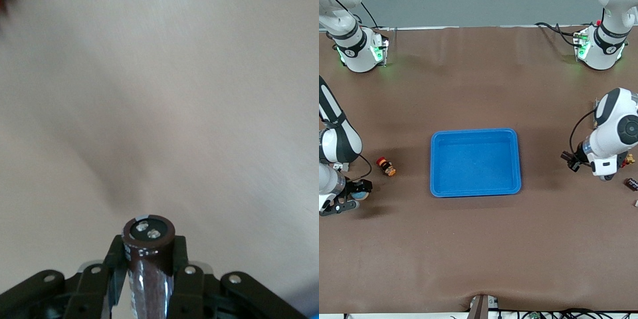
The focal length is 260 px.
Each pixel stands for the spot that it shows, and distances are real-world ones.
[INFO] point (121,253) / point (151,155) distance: 97 mm
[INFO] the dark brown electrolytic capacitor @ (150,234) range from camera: 146 mm
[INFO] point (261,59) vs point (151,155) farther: point (151,155)
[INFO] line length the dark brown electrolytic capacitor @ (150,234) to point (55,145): 129 mm
